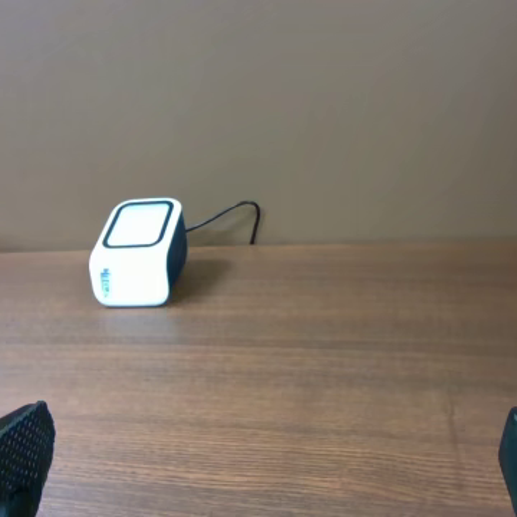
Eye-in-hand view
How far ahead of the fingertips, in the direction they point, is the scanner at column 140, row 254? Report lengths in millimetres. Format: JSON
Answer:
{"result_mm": 387}
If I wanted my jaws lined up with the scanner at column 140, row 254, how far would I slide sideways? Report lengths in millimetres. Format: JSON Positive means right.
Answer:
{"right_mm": -151}
